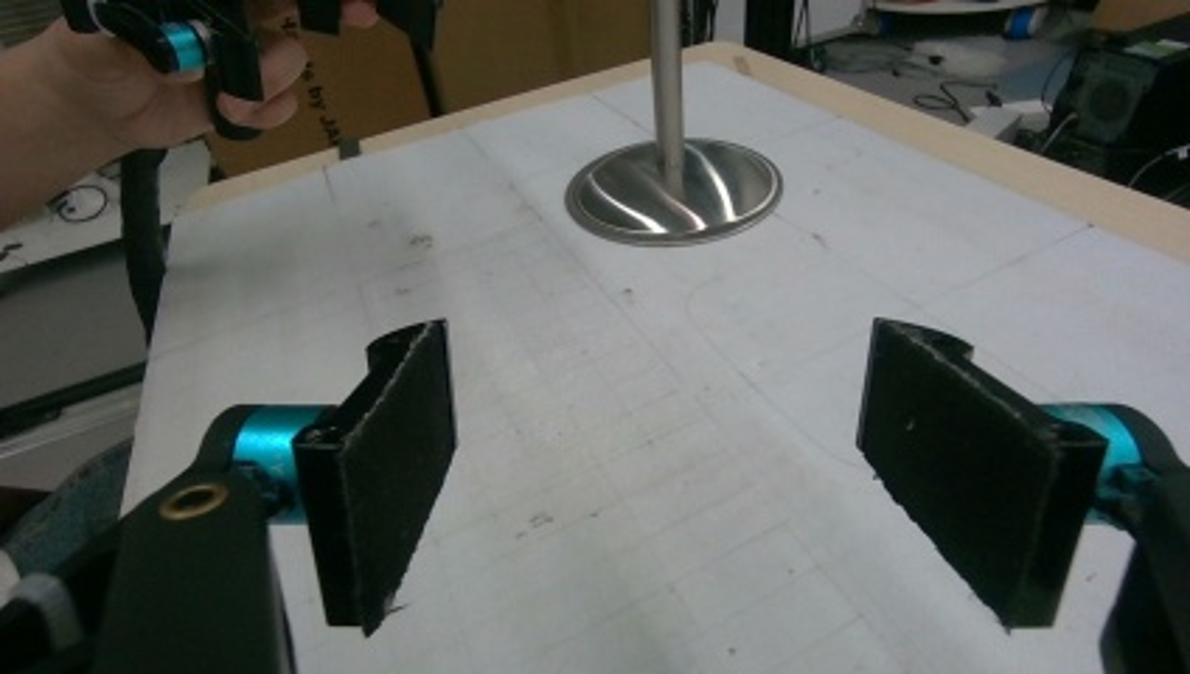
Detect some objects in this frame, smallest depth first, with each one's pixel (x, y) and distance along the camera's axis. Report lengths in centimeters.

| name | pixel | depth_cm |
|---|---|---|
| round metal stand | [674, 186] | 40.7 |
| cardboard box | [355, 85] | 173.0 |
| cardboard box | [484, 51] | 186.0 |

